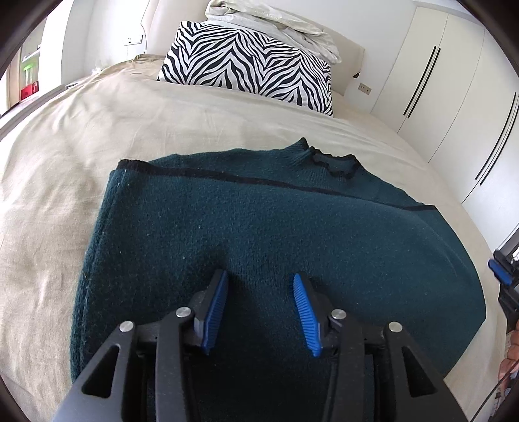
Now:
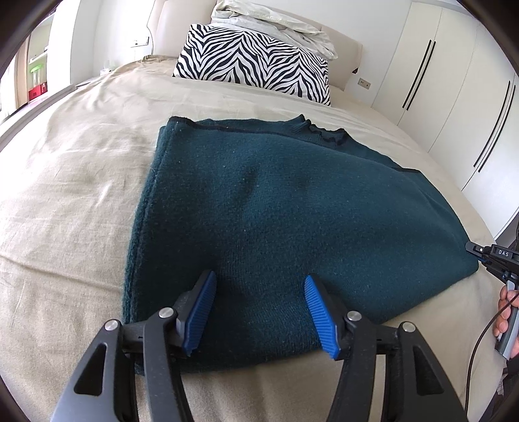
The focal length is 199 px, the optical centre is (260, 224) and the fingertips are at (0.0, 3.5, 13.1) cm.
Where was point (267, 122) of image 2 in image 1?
[256, 153]
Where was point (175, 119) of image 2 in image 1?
[123, 166]
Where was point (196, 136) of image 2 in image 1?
[149, 192]
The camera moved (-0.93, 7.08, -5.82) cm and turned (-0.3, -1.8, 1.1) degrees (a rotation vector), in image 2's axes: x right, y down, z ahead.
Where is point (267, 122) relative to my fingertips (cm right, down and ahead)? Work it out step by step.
Match in image 1: (256, 153)
Lens distortion: too large to triangulate
Depth by eye ≈ 26.1 cm
Right of the camera ≈ 1.0 cm
Down from the camera ≈ -14.7 cm
Offset = (right, down, depth) - fingertips = (1.0, -14.7, 26.1) - (0.0, 3.5, 13.1) = (1.0, -18.2, 13.0) cm
Would the fingertips close on that exact spot? no
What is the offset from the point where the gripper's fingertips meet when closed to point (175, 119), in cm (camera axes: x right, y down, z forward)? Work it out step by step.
Match in image 1: (123, 166)
Lens distortion: too large to triangulate
Depth by eye ≈ 18.4 cm
Right of the camera ≈ -9.4 cm
Down from the camera ≈ -11.6 cm
Offset = (right, down, depth) - fingertips = (-9.4, -11.6, 18.4) - (0.0, 3.5, 13.1) = (-9.4, -15.1, 5.3) cm
Would the fingertips close on that exact spot? no
